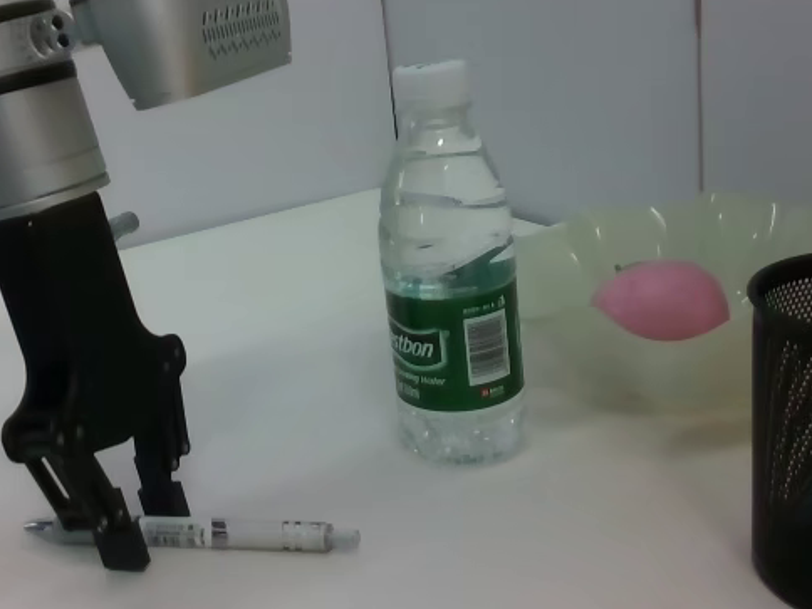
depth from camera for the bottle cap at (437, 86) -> 42.0 cm or so.
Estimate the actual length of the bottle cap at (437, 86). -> I'd guess 3.0 cm.
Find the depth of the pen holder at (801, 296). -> Depth: 36.3 cm.
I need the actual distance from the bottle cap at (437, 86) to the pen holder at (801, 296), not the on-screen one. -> roughly 15.9 cm
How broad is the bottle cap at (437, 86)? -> I'd estimate 1.8 cm.
